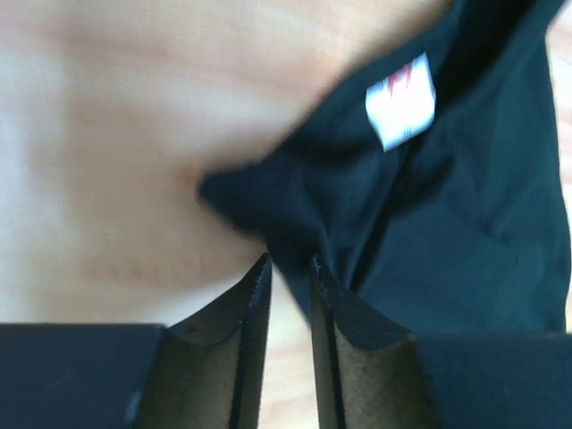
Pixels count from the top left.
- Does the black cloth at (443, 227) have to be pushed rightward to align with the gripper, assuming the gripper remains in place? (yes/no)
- No.
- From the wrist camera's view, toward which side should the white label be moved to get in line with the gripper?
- Left.
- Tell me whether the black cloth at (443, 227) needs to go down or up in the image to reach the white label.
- Up.
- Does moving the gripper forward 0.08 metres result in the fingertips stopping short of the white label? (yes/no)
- No.
